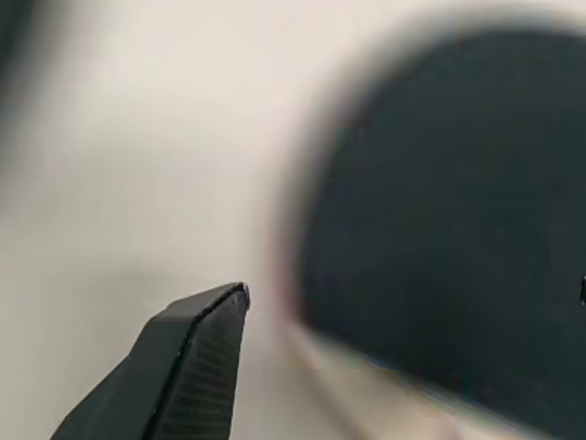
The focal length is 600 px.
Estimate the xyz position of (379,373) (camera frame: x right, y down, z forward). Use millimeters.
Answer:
(23, 41, 155)

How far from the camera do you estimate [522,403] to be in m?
0.154

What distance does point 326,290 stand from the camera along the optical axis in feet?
0.543

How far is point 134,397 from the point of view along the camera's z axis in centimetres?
6.8

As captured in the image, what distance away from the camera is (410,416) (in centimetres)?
15.1

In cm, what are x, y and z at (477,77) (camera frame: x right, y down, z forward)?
(6.7, -5.2, 21.2)

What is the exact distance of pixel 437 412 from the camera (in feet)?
0.499

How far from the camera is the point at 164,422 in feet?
0.217

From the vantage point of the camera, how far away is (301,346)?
156mm

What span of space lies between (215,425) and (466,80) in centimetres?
16.6

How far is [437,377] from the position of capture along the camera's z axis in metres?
0.156

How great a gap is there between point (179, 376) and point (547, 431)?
0.120 metres

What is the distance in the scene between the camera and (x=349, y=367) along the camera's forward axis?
0.155 meters

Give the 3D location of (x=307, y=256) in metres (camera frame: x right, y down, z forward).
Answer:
(0.004, 0.010, 0.170)

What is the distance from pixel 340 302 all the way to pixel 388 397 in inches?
1.14
